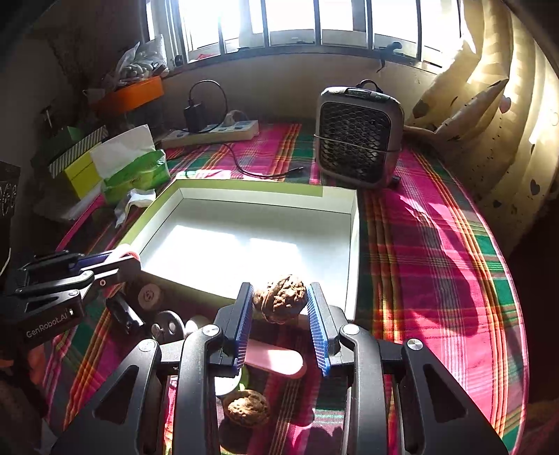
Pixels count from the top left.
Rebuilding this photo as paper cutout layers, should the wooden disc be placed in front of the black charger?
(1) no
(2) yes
2
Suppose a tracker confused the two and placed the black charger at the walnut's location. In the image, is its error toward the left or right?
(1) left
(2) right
2
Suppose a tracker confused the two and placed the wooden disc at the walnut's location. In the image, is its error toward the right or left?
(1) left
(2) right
2
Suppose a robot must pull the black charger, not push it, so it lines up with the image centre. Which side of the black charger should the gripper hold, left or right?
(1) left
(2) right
2
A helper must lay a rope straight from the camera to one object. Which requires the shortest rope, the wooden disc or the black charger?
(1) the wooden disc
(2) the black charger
1
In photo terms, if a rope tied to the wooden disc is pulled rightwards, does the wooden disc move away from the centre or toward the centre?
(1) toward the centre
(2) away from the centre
1
